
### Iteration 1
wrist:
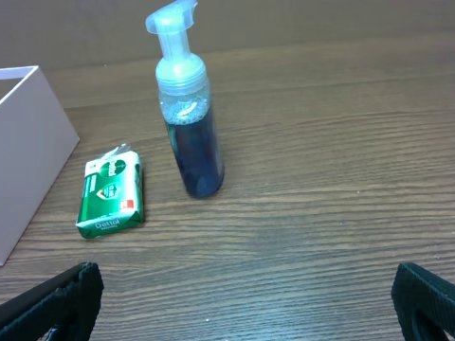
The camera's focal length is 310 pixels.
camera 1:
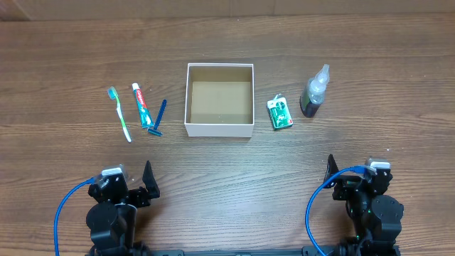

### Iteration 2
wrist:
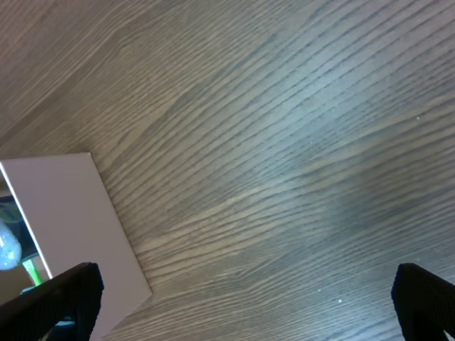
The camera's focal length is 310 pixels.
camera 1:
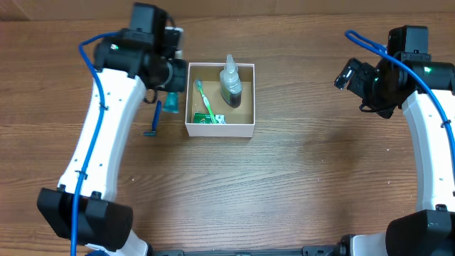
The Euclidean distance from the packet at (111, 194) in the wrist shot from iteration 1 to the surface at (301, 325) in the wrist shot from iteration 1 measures 198 millimetres.
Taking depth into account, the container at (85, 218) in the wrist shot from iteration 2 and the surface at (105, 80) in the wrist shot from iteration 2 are 155 millimetres apart.
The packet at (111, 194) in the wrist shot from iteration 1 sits 292 millimetres from the camera.
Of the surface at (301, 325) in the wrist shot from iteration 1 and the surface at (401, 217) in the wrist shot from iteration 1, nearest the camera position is the surface at (301, 325) in the wrist shot from iteration 1.
